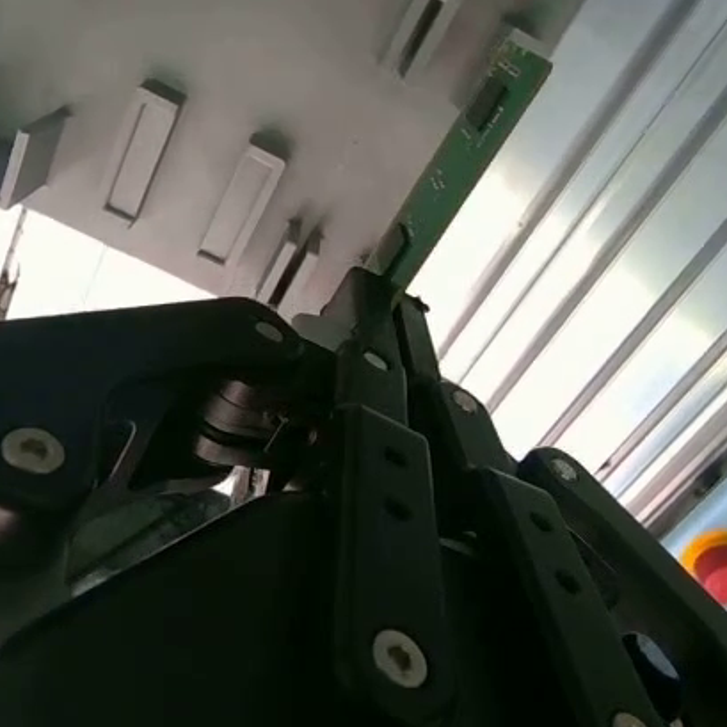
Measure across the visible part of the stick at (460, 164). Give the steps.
Physical span ≈ 5.9 cm
Endpoints: (390, 279), (530, 50)
Span in pixels = √((530 − 390)² + (279 − 50)²) = 268 px
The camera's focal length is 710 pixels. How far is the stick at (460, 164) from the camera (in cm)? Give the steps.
Distance = focal length × physical span / span in pixels = 710 × 5.9 / 268 = 15.6 cm
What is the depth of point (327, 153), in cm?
29.2
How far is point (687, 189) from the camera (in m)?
0.303
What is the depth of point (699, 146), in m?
0.294
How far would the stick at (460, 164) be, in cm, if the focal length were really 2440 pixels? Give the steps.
Distance = focal length × physical span / span in pixels = 2440 × 5.9 / 268 = 53.7 cm
